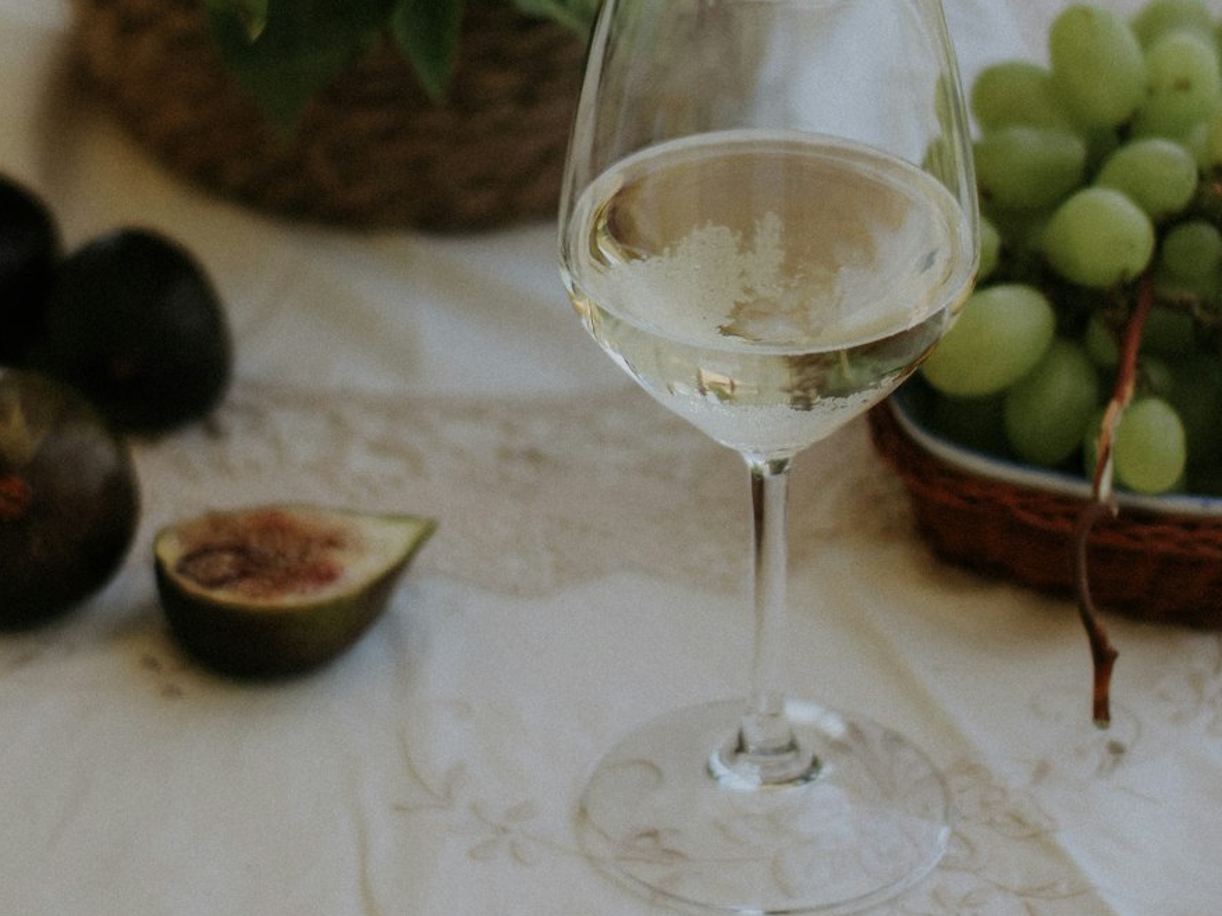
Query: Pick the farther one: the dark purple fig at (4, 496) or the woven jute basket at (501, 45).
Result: The woven jute basket.
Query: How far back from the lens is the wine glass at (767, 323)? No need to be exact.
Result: Around 61 centimetres.
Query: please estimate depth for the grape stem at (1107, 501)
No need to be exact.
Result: Around 69 centimetres.
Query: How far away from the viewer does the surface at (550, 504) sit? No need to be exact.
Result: Around 76 centimetres.
